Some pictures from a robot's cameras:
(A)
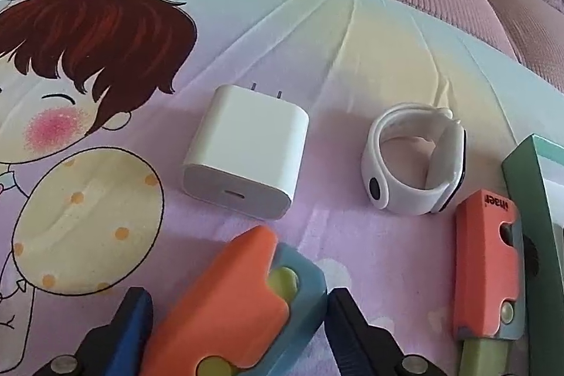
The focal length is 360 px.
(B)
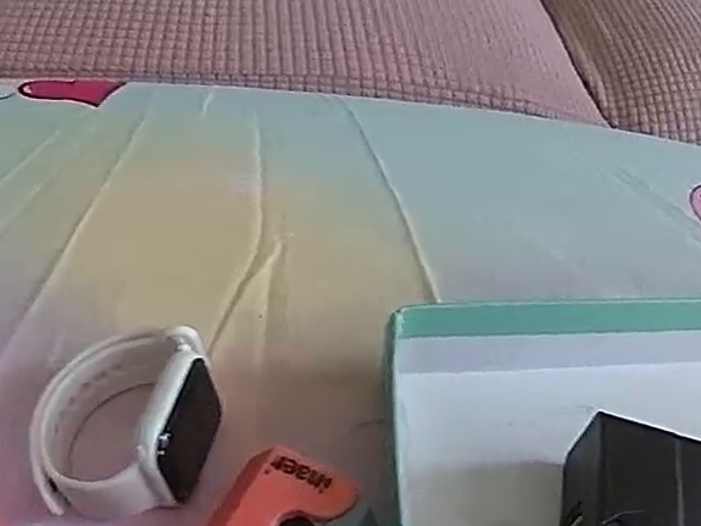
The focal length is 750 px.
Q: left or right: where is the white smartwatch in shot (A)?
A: right
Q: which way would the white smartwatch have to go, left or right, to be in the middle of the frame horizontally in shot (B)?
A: right
